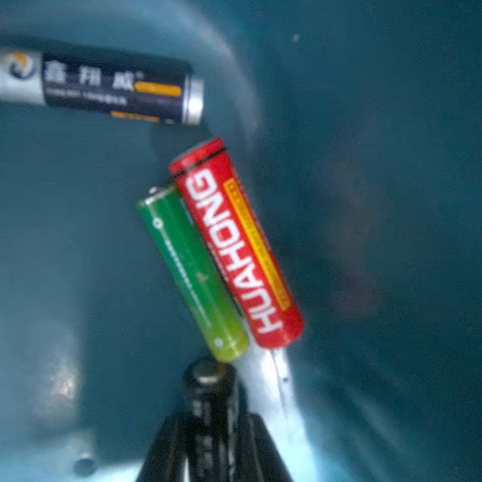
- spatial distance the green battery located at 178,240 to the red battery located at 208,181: 15 mm.
